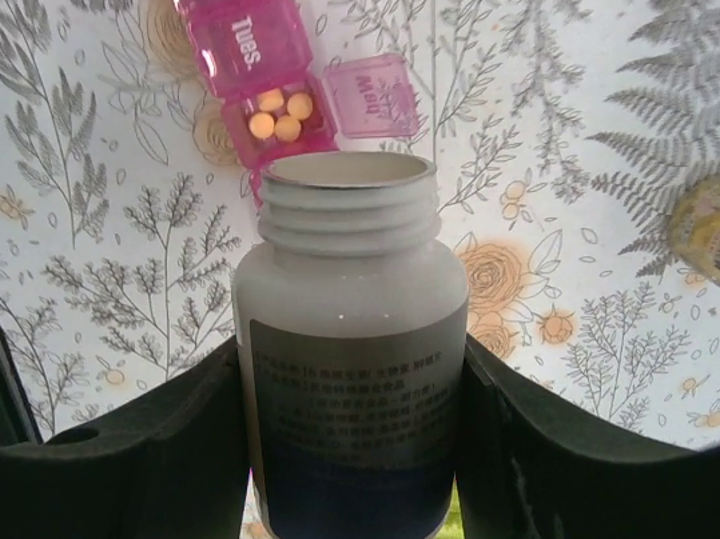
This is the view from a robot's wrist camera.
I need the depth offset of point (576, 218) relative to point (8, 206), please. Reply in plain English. It's 3.6 cm farther away.
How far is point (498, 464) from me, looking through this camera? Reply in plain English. Around 9.1 cm.
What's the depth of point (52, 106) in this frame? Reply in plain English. It's 20.6 cm away.
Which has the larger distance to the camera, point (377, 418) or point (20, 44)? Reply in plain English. The farther one is point (20, 44).
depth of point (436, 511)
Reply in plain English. Point (436, 511) sits about 11.5 cm away.
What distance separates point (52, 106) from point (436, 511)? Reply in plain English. 20.3 cm or so.
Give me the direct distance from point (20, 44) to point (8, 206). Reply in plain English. It's about 6.7 cm.
